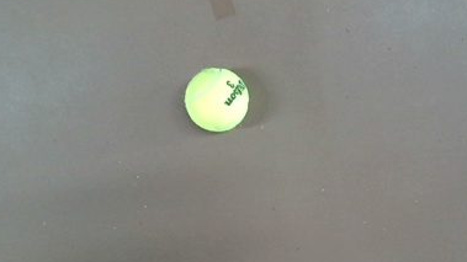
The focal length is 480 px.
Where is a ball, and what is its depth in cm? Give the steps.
Pixel: (216, 102)
Edges: (184, 100), (249, 100)
Apparent span = 249 - 184 = 65 px
Physical span ≈ 6.8 cm
Distance from the camera = focal length × physical span / apparent span = 480 × 6.8 / 65 = 50.2 cm
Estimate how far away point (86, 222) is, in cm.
57.4
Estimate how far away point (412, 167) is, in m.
0.551
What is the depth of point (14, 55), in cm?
54.7
